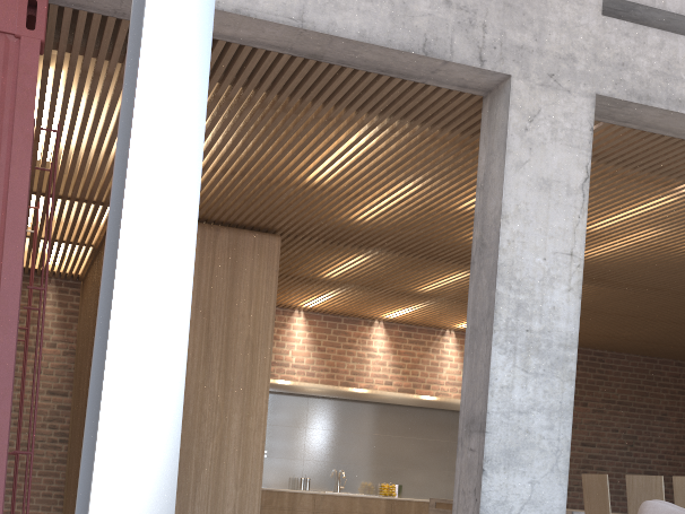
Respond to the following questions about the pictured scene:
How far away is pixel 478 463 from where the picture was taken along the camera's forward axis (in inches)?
207

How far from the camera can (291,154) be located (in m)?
7.25

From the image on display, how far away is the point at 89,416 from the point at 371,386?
41.5ft

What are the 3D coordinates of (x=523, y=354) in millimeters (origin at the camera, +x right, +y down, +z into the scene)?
(984, 522, 5409)

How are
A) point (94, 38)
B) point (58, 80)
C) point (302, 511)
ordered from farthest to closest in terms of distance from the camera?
1. point (302, 511)
2. point (58, 80)
3. point (94, 38)

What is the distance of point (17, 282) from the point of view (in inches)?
185

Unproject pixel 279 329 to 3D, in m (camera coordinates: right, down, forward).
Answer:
(-0.83, 0.95, 13.21)

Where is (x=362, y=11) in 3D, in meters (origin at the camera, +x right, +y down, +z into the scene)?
(0.10, -1.23, 5.45)

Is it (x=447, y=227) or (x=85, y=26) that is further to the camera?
(x=447, y=227)

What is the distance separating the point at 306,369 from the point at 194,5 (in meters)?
12.3

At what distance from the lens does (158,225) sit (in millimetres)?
977

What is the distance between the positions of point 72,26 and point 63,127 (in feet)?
4.24

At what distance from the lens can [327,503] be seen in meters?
11.9

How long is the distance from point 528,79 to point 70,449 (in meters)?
7.99

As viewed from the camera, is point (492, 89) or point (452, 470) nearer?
point (492, 89)

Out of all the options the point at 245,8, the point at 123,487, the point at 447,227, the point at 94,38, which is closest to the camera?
the point at 123,487

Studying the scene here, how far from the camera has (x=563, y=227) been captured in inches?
222

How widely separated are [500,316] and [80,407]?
667cm

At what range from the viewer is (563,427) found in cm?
541

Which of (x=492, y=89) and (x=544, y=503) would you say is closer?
(x=544, y=503)

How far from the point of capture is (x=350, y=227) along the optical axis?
902cm

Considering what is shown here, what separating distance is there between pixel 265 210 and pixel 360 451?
510 cm

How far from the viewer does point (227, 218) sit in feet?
29.9
